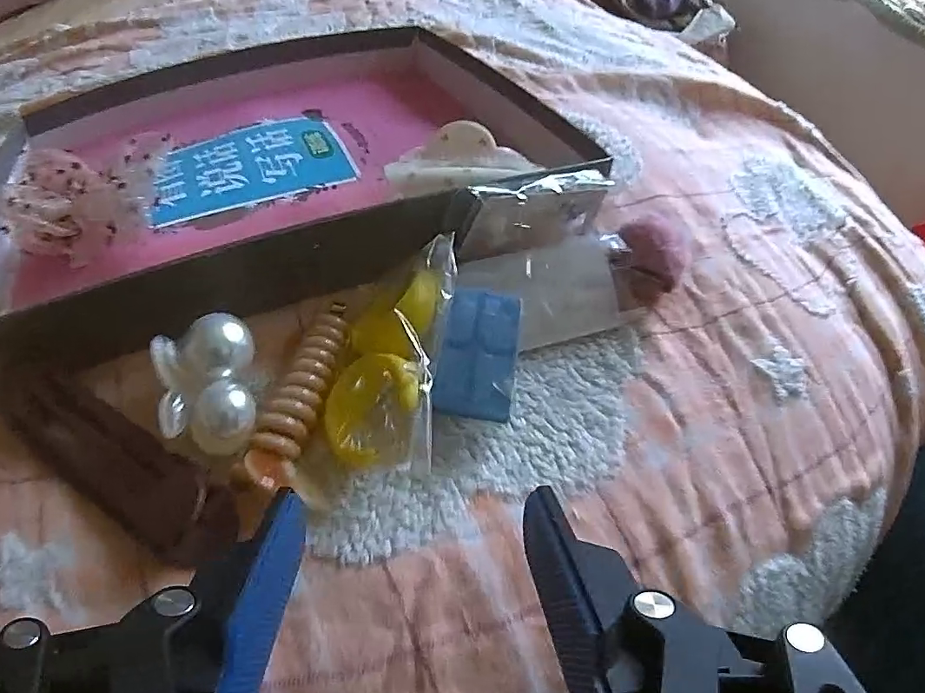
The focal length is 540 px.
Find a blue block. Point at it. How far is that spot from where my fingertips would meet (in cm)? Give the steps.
Where the fingertips would meet: pixel (409, 512), depth ~ 13.1 cm
Blue block: pixel (477, 362), depth ~ 17.3 cm
Forward = object depth - fingertip depth = 17.3 - 13.1 = 4.2 cm
Right of the fingertips ~ 2.2 cm
Down from the fingertips ~ -3.8 cm
Distance = sqrt(forward**2 + right**2 + down**2) = sqrt(4.2**2 + 2.2**2 + (-3.8)**2) = 6.1 cm
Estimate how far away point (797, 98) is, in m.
1.185
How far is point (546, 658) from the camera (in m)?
0.143
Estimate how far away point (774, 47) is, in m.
1.163
